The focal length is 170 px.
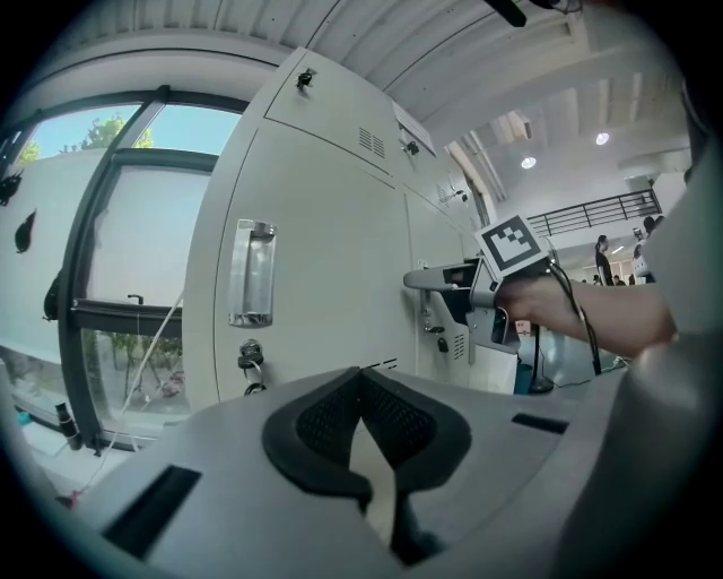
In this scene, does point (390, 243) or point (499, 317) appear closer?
point (499, 317)

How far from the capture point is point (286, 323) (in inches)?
6.67

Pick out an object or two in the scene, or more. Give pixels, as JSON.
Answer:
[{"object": "window", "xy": [113, 238]}]

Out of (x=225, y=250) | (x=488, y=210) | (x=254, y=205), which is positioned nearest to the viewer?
(x=225, y=250)

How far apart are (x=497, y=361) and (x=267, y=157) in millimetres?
991

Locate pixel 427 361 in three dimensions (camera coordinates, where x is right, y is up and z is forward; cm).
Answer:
(13.2, -15.2, 31.1)

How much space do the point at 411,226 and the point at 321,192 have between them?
197mm

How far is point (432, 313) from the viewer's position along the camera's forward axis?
1.101 feet

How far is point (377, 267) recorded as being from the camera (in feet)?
0.847

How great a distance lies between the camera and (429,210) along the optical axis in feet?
1.300

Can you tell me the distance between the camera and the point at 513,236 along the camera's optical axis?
151mm

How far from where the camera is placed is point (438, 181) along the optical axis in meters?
0.480

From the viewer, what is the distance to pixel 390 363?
0.823ft

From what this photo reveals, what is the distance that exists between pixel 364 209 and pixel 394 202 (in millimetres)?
89

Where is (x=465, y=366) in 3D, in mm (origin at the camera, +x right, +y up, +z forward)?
(310, -242, 431)

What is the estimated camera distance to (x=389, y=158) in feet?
1.069

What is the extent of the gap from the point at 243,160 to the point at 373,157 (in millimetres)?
241

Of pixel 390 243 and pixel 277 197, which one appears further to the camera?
pixel 390 243
